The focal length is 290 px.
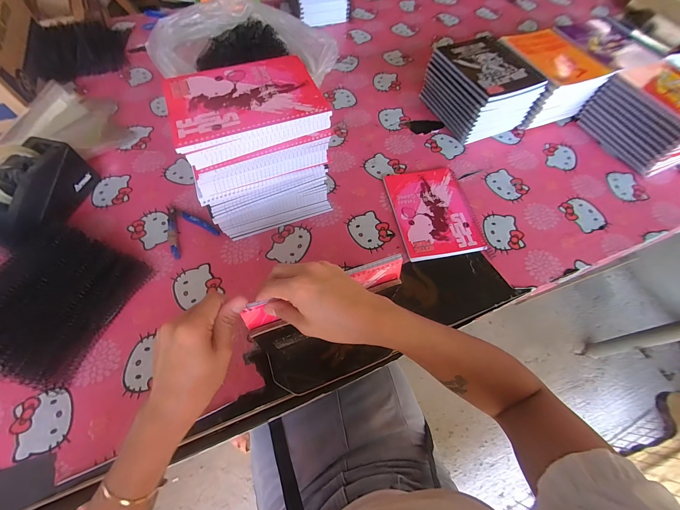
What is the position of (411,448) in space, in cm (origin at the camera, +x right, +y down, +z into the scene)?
(12.7, 34.4, 51.1)

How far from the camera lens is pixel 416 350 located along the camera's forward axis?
278mm

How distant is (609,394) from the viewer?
1.365m

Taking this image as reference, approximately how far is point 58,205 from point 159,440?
511 mm

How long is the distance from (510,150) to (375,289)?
55.6 centimetres

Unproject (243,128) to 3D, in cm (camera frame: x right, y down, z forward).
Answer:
(-11.9, -15.5, 35.4)

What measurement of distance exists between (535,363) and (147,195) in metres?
1.702

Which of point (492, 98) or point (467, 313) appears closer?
point (467, 313)

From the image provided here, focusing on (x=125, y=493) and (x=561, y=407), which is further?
(x=561, y=407)

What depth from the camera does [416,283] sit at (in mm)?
506

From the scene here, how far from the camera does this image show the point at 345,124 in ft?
2.271

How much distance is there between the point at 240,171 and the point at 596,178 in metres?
0.735

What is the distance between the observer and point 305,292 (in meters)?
0.268

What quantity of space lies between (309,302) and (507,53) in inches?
28.71

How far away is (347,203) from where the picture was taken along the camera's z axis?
58.0 centimetres

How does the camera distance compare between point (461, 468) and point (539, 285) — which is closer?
point (539, 285)

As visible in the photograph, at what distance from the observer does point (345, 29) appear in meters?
0.928

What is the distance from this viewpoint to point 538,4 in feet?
3.268

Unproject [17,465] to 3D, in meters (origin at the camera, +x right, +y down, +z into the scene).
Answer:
(-0.411, 0.268, 0.366)

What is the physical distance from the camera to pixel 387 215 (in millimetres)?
566

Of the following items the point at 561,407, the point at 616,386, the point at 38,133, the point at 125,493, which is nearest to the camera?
the point at 125,493

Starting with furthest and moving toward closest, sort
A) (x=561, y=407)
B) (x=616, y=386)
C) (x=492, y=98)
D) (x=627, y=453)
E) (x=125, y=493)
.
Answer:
(x=616, y=386) → (x=627, y=453) → (x=492, y=98) → (x=561, y=407) → (x=125, y=493)

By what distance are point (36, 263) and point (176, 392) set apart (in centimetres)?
39.8
